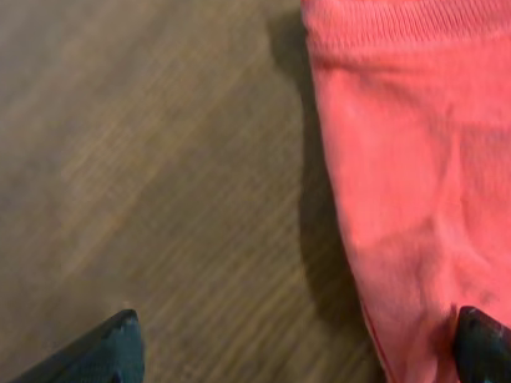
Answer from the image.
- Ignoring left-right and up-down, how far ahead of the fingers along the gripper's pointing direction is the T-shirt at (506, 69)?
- Approximately 4.9cm
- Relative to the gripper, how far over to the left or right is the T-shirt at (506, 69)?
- Right 6.0cm
